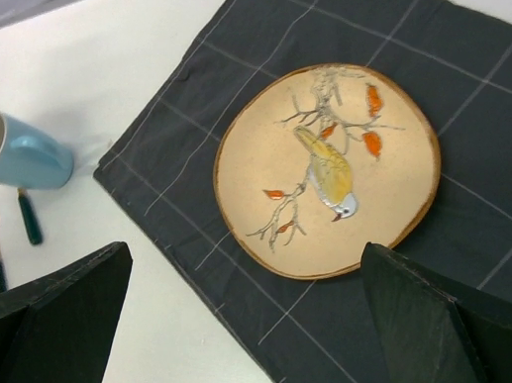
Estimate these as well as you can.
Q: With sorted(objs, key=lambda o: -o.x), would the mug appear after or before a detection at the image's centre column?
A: after
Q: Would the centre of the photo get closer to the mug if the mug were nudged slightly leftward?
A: no
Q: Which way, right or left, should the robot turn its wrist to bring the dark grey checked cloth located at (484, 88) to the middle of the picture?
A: right
